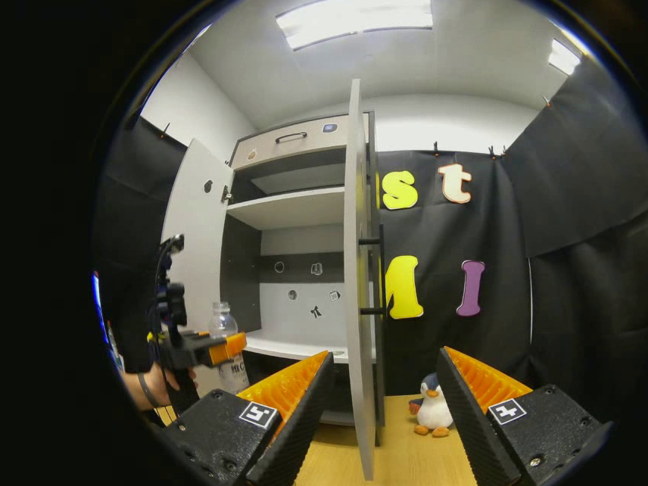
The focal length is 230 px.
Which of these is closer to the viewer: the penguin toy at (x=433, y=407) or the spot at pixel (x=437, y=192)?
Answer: The penguin toy at (x=433, y=407)
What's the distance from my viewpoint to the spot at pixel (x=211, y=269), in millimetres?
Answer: Roughly 666 millimetres
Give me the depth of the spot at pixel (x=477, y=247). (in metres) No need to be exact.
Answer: Roughly 0.97 metres
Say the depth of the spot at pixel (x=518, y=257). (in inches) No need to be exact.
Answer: Roughly 35 inches
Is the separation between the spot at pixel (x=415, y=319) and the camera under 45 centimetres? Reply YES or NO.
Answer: NO
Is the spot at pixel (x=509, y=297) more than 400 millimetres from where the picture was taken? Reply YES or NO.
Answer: YES
